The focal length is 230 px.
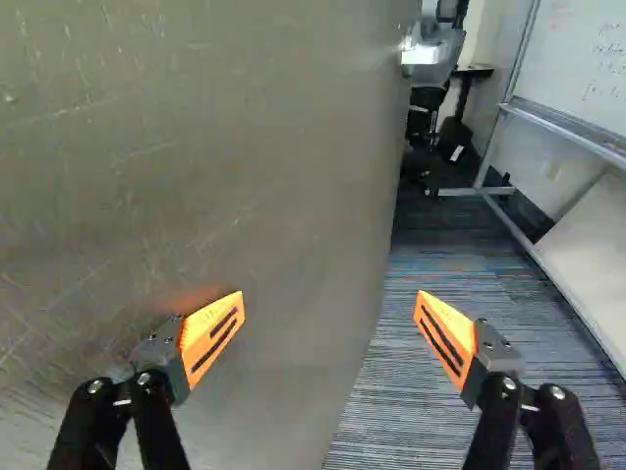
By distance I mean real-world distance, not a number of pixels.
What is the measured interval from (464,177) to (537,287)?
1.262 m

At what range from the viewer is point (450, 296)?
1.121 m

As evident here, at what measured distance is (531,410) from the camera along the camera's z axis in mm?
92

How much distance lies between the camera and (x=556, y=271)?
1.102m

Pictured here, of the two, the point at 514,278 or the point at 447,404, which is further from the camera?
the point at 514,278

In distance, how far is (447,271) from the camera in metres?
1.245

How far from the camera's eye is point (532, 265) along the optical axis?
1211mm

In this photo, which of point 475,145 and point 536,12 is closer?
point 536,12

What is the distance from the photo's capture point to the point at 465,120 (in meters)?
2.497

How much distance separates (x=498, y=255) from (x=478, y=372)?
61.17 inches

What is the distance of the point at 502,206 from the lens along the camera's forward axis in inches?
64.84

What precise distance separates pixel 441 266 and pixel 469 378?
4.384ft

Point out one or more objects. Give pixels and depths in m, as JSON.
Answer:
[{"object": "whiteboard", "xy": [580, 67], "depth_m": 0.876}]

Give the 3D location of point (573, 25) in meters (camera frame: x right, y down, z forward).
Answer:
(1.082, -0.876, 0.891)

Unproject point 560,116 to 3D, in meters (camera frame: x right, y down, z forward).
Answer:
(1.099, -0.527, 0.983)

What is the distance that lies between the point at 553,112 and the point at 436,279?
93.8 cm

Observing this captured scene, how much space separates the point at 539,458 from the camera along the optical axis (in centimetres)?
8.1

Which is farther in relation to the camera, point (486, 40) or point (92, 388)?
point (486, 40)
